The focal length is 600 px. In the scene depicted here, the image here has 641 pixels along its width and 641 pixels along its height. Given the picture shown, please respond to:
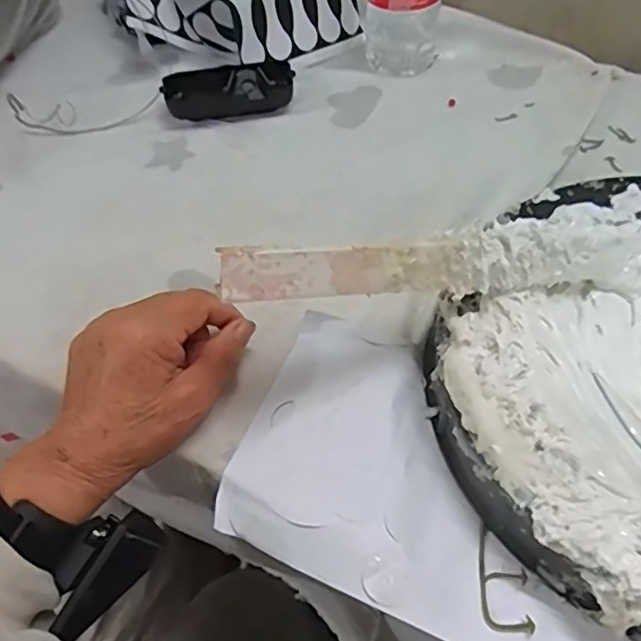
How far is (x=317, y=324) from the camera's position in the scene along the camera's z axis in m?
0.369

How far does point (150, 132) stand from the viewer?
509mm

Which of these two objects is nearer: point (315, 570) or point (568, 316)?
point (315, 570)

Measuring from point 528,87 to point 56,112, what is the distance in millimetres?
415

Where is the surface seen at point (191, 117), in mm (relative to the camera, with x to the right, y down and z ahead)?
(-109, -172, 514)

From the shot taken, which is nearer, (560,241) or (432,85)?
(560,241)

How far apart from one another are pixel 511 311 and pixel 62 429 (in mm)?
246

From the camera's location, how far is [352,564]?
0.284 metres

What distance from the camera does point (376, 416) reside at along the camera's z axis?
0.328 meters

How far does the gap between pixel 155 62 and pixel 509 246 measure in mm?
438

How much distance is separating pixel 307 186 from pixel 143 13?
9.93 inches

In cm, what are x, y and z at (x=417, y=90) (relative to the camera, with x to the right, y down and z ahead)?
(8.6, -20.5, 54.4)

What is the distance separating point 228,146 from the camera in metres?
0.496

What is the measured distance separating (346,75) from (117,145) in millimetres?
219

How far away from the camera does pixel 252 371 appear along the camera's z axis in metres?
0.361

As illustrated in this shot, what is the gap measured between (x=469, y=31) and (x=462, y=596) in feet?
1.683

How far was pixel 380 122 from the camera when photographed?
51.5 cm

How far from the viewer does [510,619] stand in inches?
10.63

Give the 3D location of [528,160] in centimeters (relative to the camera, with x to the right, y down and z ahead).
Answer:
(15.9, -12.2, 46.7)

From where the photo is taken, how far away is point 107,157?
0.491 metres

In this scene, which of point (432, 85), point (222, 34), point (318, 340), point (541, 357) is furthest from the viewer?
point (222, 34)

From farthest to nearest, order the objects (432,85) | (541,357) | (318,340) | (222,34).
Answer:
(222,34), (432,85), (318,340), (541,357)

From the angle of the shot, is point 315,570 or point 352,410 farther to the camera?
point 352,410
